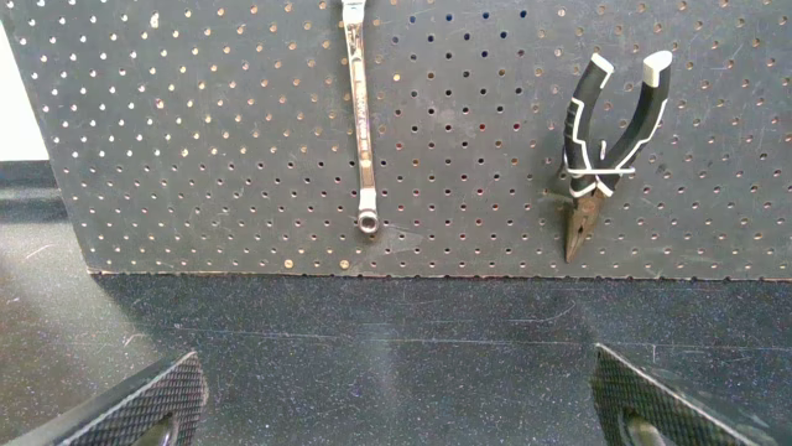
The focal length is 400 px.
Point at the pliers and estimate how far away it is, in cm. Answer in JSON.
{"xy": [595, 165], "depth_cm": 31.0}
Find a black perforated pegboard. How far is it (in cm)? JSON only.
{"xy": [188, 92], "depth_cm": 32.2}
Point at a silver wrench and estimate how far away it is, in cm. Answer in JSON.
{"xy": [366, 187], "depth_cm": 33.6}
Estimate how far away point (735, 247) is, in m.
0.32
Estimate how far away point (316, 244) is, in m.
0.36
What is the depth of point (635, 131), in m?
0.27
